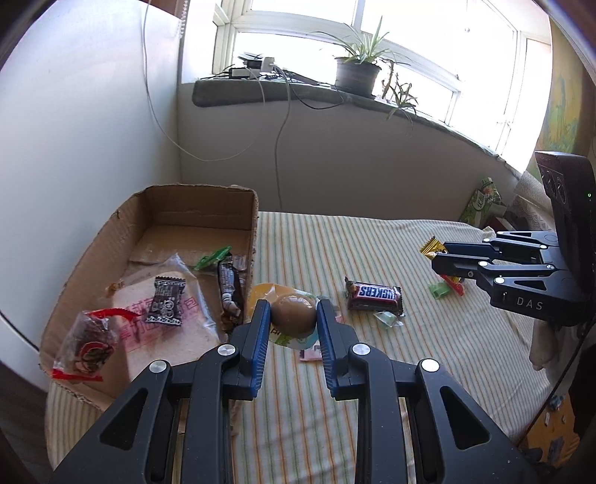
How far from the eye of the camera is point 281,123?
0.553 metres

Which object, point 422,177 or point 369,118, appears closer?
point 369,118

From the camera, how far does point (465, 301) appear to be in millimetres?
261

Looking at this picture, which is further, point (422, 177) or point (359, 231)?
point (422, 177)

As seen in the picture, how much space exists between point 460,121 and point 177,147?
191.2cm

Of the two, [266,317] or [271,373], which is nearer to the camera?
[266,317]

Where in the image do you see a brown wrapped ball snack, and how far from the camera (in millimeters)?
(292, 315), 115 millimeters

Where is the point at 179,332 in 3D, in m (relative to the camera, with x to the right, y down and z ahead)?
(-0.085, 0.063, 0.147)

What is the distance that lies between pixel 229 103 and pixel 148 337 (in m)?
0.576

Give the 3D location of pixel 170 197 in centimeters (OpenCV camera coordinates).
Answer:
(-16.4, -6.6, 26.8)

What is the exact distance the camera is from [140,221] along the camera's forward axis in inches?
10.18

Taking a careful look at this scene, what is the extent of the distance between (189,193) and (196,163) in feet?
1.317

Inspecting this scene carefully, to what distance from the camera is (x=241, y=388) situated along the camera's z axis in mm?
64

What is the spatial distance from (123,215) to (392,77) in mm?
648

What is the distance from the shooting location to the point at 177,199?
0.892ft

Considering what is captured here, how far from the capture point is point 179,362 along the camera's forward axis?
0.131m

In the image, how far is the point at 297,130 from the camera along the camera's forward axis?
568 mm

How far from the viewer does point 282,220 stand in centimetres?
33.6
